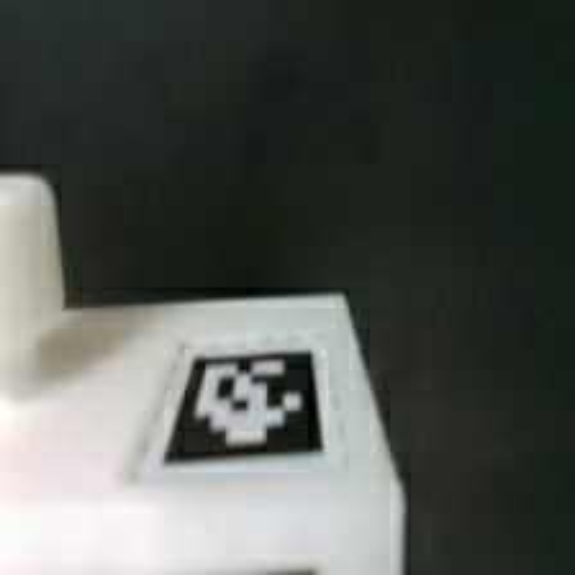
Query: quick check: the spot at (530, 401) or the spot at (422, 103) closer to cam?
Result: the spot at (422, 103)
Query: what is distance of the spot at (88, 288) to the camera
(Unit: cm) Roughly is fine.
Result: approx. 13 cm
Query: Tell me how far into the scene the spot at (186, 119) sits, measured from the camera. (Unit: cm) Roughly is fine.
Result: approx. 12 cm
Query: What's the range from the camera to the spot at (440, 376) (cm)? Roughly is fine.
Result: approx. 14 cm
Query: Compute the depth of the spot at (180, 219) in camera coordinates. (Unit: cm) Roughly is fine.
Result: approx. 13 cm
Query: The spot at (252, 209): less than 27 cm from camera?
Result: yes
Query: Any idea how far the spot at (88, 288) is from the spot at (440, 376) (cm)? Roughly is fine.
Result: approx. 12 cm
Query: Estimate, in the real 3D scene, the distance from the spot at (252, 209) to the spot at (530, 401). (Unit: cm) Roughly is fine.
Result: approx. 11 cm
